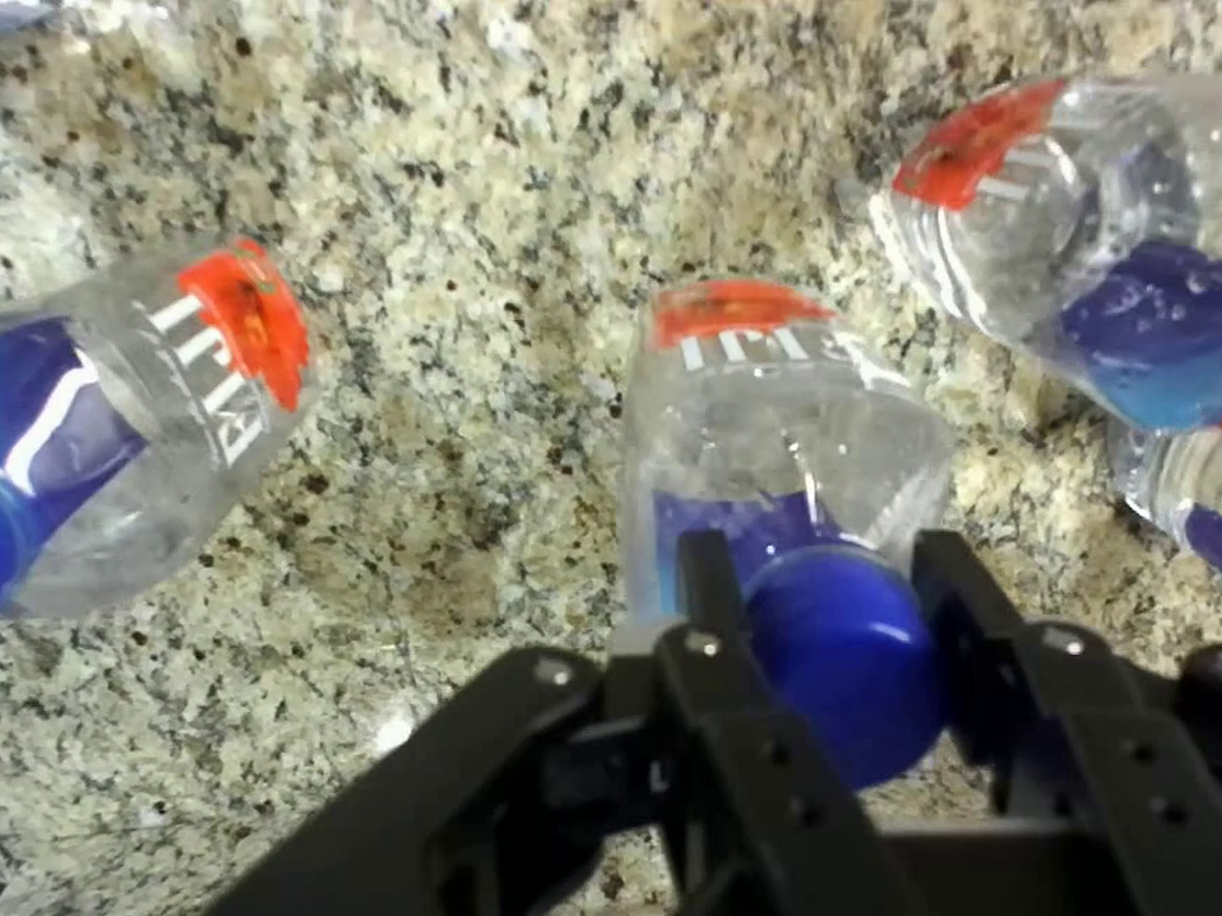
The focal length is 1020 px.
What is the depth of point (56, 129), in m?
0.304
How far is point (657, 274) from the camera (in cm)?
33.0
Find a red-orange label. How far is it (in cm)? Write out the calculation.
Pixel: (964, 148)
Opposite edges: (917, 199), (1034, 82)
Apparent size = sqrt((1034 - 917)**2 + (199 - 82)**2) = 165 px
True size ~ 4.2 cm
Distance = focal length * true size / apparent size = 1020 * 4.2 / 165 = 26.0 cm
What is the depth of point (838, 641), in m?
0.139
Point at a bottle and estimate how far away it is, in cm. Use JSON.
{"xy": [63, 430], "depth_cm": 19.5}
